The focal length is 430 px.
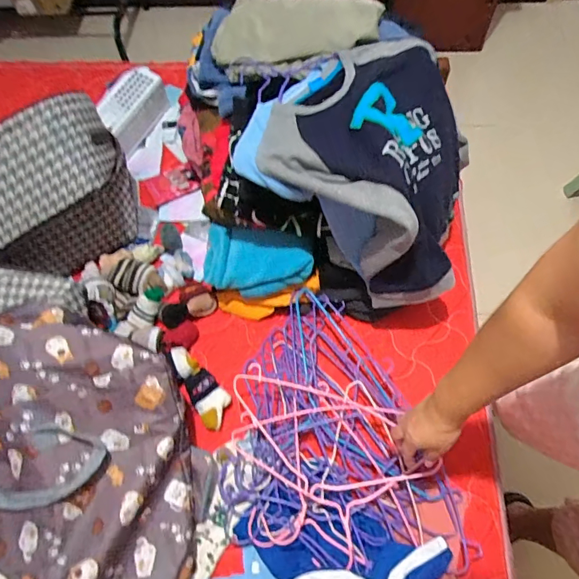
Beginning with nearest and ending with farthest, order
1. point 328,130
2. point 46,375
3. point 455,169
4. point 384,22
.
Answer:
1. point 46,375
2. point 328,130
3. point 455,169
4. point 384,22

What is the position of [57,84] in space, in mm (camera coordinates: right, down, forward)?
(-674, -598, 1241)

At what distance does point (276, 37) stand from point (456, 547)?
98.8 centimetres

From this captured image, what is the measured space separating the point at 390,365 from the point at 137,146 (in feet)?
2.775

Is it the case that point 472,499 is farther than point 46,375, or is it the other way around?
point 472,499

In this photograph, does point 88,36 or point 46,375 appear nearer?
point 46,375

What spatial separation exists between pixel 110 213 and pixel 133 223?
0.067m

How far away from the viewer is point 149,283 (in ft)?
2.891

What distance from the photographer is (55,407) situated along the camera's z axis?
2.057 ft

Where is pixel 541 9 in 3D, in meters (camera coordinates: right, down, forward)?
(1.014, -1.125, 1.716)

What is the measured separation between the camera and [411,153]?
707 mm

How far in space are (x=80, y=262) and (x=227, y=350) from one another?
0.389 metres

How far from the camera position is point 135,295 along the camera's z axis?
0.891 metres

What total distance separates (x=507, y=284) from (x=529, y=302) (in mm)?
2300

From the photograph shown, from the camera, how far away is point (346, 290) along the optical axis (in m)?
0.846

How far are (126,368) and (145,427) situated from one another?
0.312ft

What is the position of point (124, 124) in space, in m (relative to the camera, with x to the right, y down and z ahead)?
(-0.419, -0.420, 1.083)

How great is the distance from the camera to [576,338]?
38.2 cm

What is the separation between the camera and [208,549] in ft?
2.350

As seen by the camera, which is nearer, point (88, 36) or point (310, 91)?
point (310, 91)

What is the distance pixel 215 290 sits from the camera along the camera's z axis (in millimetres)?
863

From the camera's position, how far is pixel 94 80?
4.110ft

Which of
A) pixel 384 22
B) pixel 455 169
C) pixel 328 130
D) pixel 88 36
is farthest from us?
pixel 88 36
